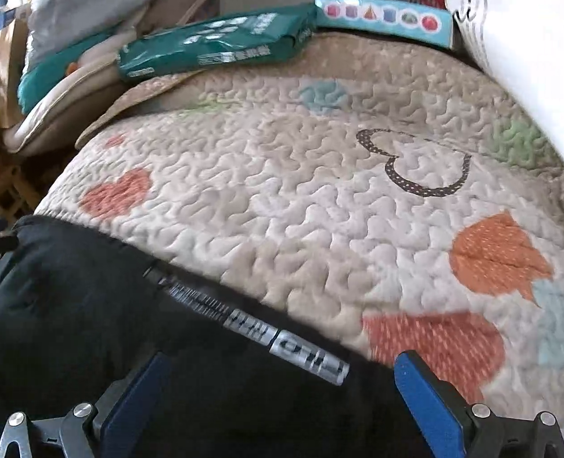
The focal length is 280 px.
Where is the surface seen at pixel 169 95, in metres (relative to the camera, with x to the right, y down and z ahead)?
(-0.173, -0.215, 0.375)

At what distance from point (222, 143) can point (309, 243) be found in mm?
159

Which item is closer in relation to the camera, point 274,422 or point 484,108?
point 274,422

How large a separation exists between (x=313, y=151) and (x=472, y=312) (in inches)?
7.58

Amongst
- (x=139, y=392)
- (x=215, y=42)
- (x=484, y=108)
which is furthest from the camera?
(x=215, y=42)

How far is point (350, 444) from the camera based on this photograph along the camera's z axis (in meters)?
0.104

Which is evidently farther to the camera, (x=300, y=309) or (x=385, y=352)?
(x=300, y=309)

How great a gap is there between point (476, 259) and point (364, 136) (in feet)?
0.528

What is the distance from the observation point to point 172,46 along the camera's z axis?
33.5cm

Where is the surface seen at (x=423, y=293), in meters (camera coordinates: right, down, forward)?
(0.091, 0.039, 0.159)

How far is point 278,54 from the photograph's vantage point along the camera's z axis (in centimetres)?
30.0

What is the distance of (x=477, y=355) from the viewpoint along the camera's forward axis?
0.128 metres

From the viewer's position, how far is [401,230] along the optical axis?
19.1cm

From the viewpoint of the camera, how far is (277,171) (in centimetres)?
24.3

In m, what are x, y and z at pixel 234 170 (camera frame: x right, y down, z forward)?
(-0.044, -0.055, 0.252)

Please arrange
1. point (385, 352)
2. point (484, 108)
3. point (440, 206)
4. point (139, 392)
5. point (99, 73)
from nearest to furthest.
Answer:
point (139, 392) < point (385, 352) < point (440, 206) < point (484, 108) < point (99, 73)

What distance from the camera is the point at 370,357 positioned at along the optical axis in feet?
0.469

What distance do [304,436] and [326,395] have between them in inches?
1.01

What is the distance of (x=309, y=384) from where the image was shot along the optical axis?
13.0cm

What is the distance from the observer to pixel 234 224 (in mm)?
210

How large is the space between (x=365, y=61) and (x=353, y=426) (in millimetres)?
376

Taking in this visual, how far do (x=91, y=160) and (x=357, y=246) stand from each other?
1.168 feet

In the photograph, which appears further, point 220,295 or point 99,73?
point 99,73
